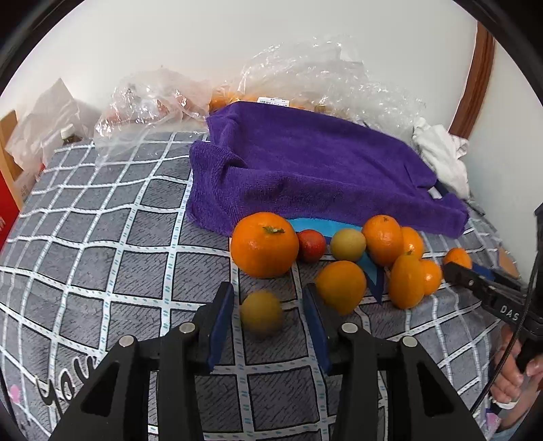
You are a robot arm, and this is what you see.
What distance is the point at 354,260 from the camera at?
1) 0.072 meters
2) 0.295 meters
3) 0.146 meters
3
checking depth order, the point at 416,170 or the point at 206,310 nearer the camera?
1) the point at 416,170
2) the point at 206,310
2
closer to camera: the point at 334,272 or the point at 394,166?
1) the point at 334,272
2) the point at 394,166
1
